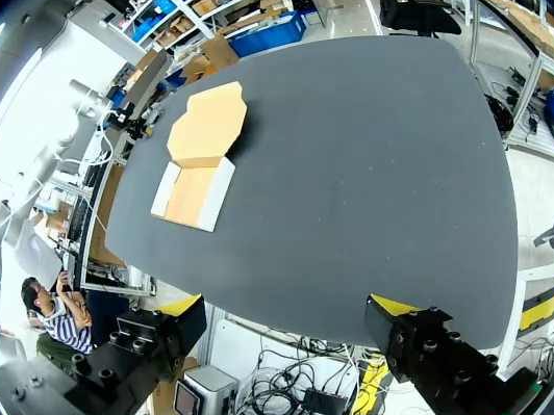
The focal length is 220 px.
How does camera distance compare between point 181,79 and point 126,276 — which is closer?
point 126,276

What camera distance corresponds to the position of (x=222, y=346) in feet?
3.35

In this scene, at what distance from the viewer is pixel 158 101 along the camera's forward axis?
2.48 m

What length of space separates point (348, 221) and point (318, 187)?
74 millimetres

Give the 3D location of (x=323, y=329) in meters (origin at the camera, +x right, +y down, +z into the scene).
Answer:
(0.063, 0.168, 0.264)

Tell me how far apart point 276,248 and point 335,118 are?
0.26 metres

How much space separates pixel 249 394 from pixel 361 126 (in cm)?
122.8

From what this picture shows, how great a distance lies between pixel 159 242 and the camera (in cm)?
48.6

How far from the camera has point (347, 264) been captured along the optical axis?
0.924ft

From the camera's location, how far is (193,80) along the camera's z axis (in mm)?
1998

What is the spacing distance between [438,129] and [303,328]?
0.38m

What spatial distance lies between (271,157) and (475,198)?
35.7 centimetres

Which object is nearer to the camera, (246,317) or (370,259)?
(370,259)

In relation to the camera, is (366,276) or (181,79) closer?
(366,276)

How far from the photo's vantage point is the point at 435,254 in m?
0.23

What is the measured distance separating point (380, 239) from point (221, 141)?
1.124 ft

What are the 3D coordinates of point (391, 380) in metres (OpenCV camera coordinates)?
(0.516, 0.783, 0.664)

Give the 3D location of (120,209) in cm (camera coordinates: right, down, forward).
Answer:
(-59.7, -0.4, 68.0)

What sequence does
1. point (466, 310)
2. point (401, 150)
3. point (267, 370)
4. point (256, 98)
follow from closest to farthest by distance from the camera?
1. point (466, 310)
2. point (401, 150)
3. point (256, 98)
4. point (267, 370)

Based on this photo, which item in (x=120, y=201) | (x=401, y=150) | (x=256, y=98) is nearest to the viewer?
(x=401, y=150)

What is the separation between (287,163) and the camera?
15.09 inches

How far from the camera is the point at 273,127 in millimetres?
432

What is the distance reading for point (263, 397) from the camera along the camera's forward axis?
31.28 inches
